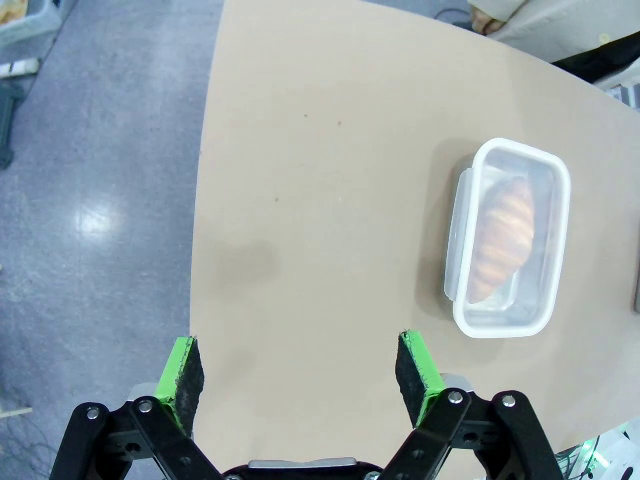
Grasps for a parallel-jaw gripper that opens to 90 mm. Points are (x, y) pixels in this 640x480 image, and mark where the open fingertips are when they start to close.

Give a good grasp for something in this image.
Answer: [[429, 241], [481, 228]]

